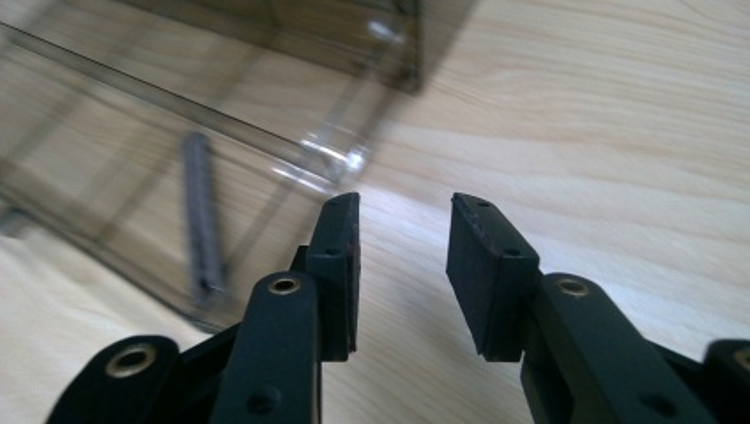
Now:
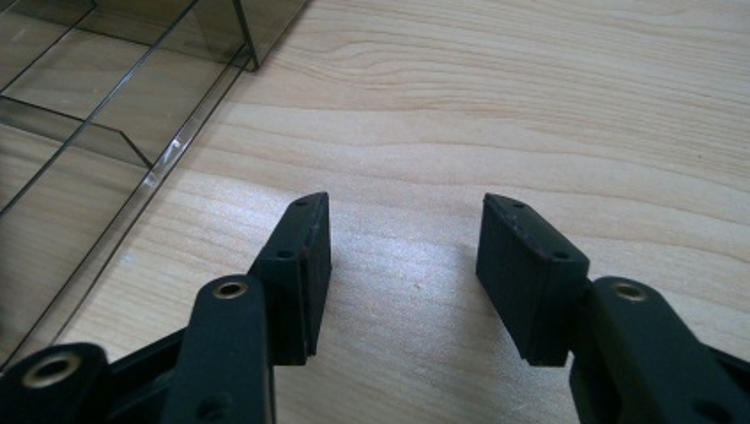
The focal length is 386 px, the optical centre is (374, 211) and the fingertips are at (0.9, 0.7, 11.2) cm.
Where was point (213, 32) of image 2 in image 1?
[379, 54]
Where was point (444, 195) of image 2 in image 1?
[593, 229]
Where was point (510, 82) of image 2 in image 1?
[663, 117]
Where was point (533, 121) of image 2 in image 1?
[686, 160]
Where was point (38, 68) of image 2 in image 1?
[232, 81]
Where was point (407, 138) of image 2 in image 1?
[556, 170]
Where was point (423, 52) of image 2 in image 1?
[574, 80]
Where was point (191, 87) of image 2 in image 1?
[361, 105]
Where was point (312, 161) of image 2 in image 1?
[468, 185]
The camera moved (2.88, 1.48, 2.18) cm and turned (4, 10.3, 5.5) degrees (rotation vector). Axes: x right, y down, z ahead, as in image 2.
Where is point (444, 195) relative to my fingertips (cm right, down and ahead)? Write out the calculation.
Same point in image 1: (593, 229)
Lens distortion: small
Corrected for the turn = (593, 229) rotated by (-4, -10.3, -5.5) degrees = (511, 237)
Parallax in x = 511 - 444 = 67 px
Pixels from centre = 511 - 374 = 137 px
Depth = (focal length · move right - pixels from centre · move ahead) / parallax = (386 · 2.88 - 137 · 2.18) / 67 = (1111.68 - 298.66) / 67 = 813.02 / 67 = 12.1 cm
Right of the camera = (x - centre x) · depth / focal length = (444 - 374) · 12.1 / 386 = 2.2 cm
Down from the camera = (y - centre y) · depth / focal length = (195 - 211) · 12.1 / 386 = -0.5 cm
Offset = (right, down, depth) - fingertips = (2.2, -0.5, 12.1) - (0.9, 0.7, 11.2) = (1.3, -1.2, 0.9) cm
Would closing now pinch that exact spot? maybe
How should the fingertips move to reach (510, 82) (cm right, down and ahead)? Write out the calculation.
Same point in image 1: (663, 117)
Lens distortion: small
Corrected for the turn = (663, 117) rotated by (-4, -10.3, -5.5) degrees = (556, 132)
Parallax in y = 132 - 82 = 50 px
Pixels from centre = 132 - 211 = -79 px
Depth = (focal length · move down - pixels from centre · move ahead) / parallax = (386 · 1.48 - (-79) · 2.18) / 50 = (571.28 - (-172.22)) / 50 = 743.5 / 50 = 14.9 cm
Right of the camera = (x - centre x) · depth / focal length = (510 - 374) · 14.9 / 386 = 5.2 cm
Down from the camera = (y - centre y) · depth / focal length = (82 - 211) · 14.9 / 386 = -5.0 cm
Offset = (right, down, depth) - fingertips = (5.2, -5.0, 14.9) - (0.9, 0.7, 11.2) = (4.3, -5.7, 3.7) cm
Would closing now pinch that exact spot? no
